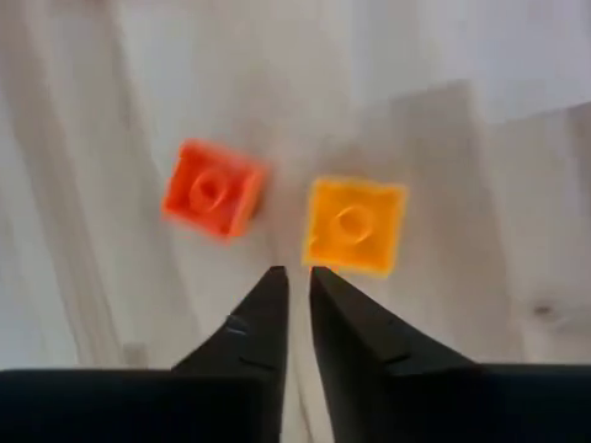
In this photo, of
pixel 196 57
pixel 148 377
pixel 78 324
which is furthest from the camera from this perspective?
pixel 78 324

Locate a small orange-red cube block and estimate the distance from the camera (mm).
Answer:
(213, 188), 154 mm

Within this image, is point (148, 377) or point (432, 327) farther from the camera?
point (432, 327)

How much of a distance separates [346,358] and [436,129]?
0.12 m

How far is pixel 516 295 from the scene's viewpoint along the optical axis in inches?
6.43

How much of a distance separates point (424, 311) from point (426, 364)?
11.6 cm

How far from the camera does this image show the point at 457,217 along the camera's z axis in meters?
0.16

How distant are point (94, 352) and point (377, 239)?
15.5 centimetres

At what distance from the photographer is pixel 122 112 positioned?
0.18 meters

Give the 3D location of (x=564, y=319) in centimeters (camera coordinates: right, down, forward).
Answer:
(10.4, 3.8, 16.1)

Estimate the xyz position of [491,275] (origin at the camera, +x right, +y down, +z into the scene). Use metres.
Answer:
(0.077, 0.021, 0.164)

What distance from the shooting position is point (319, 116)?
0.546 ft

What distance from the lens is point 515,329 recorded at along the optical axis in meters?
0.17

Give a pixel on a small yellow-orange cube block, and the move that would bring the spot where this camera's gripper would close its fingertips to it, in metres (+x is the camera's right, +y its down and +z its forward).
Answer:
(353, 222), offset (0.018, -0.018, 0.039)

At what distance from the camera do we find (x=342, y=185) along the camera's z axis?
0.488 ft

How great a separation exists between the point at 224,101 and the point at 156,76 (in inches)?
1.34

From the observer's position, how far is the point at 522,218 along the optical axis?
0.16 metres

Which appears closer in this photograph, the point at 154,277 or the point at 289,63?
the point at 289,63

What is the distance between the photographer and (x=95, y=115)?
18.2cm
